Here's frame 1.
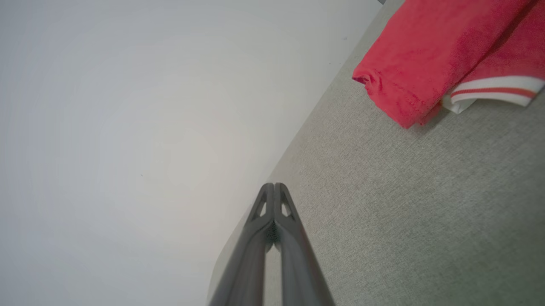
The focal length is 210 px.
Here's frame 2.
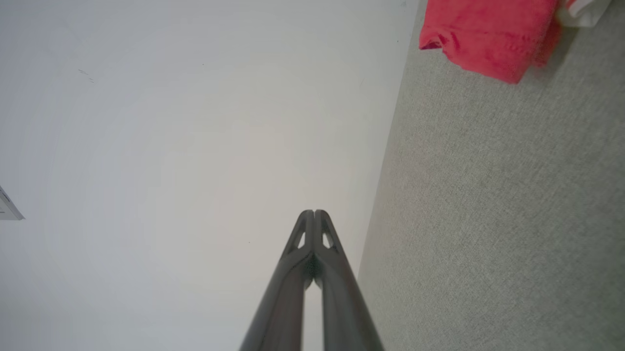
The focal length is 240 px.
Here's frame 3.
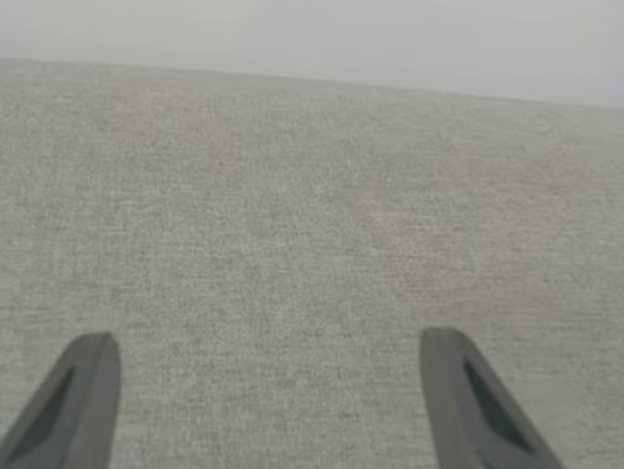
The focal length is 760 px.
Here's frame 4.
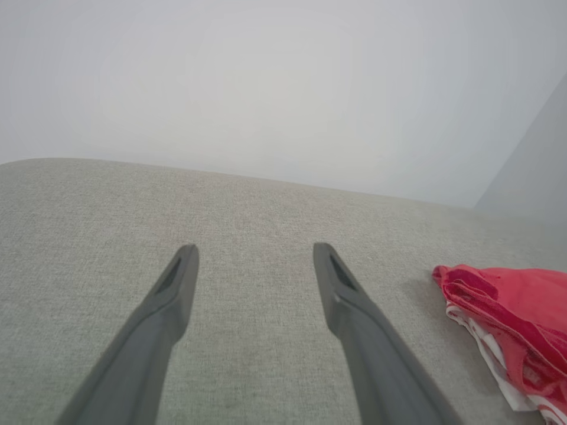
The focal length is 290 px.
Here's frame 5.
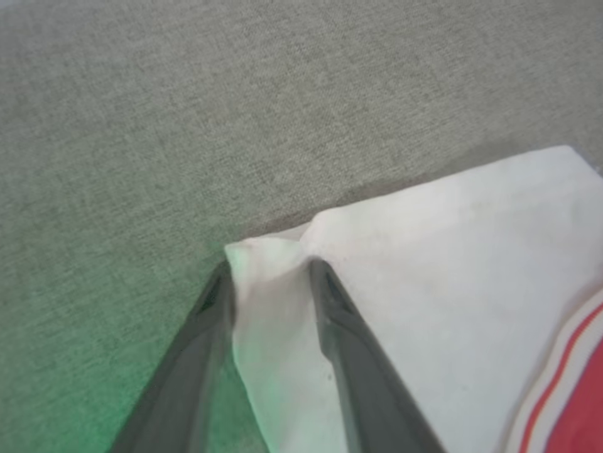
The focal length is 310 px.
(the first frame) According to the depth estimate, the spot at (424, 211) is 14.9 centimeters from the camera.
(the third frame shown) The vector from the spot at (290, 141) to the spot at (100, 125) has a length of 8.0 centimeters.
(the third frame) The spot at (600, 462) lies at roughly 20.4 centimeters from the camera.
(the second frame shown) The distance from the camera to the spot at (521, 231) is 14.1 centimeters.
